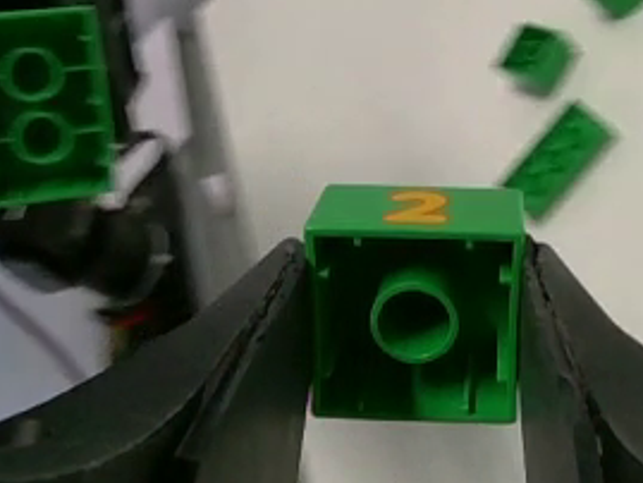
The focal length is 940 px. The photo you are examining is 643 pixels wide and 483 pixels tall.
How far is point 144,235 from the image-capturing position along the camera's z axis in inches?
27.61

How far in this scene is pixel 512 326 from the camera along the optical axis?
5.37 inches

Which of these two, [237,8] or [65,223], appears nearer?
[65,223]

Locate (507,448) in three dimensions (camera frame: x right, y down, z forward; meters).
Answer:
(0.089, 0.098, 0.447)

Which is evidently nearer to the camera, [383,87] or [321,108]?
[383,87]

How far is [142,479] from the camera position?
0.068m

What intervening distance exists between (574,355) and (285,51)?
0.659 m

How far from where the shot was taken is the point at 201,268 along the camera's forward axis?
69.4 centimetres

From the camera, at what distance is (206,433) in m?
0.084

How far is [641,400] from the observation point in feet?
0.273

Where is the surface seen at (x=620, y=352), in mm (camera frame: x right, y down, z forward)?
(31, 12, 95)

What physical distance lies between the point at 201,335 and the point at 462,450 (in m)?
0.382

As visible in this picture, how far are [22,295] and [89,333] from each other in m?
0.141

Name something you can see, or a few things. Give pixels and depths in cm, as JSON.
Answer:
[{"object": "numbered lego", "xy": [414, 288], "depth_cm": 13.2}]

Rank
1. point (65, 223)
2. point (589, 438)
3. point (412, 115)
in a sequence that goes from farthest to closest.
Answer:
point (65, 223) → point (412, 115) → point (589, 438)

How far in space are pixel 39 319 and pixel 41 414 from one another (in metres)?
0.772

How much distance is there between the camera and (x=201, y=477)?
0.081m

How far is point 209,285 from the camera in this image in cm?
68.0
